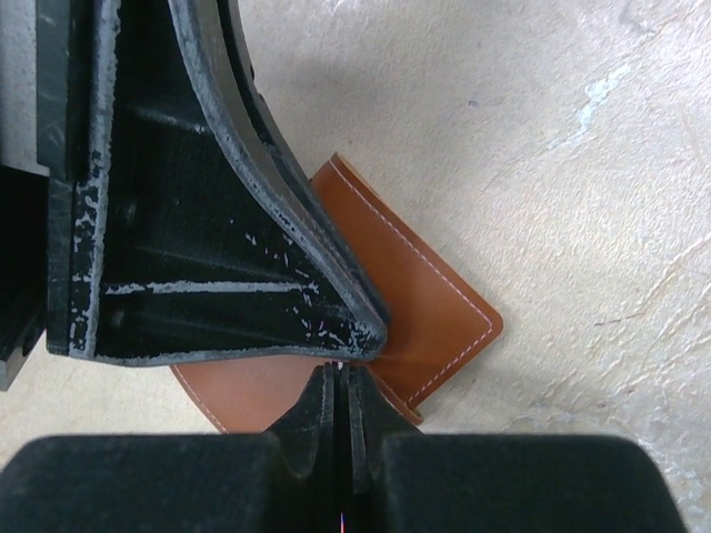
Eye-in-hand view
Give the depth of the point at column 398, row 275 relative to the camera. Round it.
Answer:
Looks like 16 centimeters.
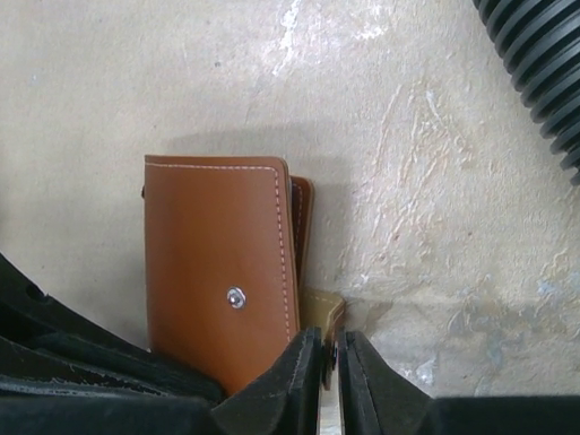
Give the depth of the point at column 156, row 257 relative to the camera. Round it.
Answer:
Looks like 21 centimeters.
